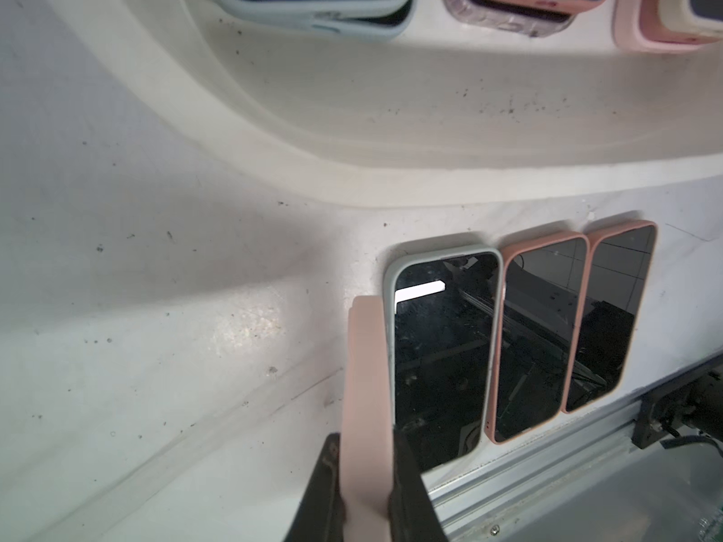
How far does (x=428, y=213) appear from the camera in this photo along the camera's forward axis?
164 mm

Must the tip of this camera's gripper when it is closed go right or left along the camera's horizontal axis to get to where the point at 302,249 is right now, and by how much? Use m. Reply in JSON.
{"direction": "left", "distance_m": 0.026}

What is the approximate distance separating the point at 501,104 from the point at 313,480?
0.174 metres

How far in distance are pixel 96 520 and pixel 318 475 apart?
15.4cm

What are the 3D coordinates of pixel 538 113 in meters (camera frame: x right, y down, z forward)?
(0.096, -0.081, 0.168)

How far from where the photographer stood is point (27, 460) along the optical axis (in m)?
0.125

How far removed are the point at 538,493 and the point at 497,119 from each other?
1.144 ft

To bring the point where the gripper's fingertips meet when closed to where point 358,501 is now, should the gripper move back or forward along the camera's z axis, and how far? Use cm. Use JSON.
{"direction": "back", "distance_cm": 2.9}

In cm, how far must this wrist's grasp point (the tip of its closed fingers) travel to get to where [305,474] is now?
12.0

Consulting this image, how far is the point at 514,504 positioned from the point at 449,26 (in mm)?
381

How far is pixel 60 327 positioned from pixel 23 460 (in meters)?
0.060

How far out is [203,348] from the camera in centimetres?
14.0

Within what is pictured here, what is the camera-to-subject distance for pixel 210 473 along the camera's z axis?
162 mm

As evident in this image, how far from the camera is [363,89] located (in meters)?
0.127

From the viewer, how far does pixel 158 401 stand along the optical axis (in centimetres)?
13.9

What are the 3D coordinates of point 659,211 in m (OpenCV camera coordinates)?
(0.240, -0.045, 0.250)

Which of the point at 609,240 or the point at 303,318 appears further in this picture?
the point at 609,240

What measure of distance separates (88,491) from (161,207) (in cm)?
13.2

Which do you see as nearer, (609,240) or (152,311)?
(152,311)

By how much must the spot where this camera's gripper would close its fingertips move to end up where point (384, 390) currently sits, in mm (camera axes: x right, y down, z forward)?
(8, -21, -15)

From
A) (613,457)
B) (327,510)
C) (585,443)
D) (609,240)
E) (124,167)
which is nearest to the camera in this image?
(327,510)

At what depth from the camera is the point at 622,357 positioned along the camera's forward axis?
27.8cm

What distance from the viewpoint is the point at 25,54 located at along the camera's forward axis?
9.1cm

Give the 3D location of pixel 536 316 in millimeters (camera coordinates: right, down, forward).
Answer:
(121, 30, 215)

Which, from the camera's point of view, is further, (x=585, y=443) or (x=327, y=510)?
(x=585, y=443)

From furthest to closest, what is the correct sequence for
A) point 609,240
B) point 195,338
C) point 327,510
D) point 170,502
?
1. point 609,240
2. point 170,502
3. point 195,338
4. point 327,510

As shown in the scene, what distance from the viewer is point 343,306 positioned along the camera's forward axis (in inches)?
6.38
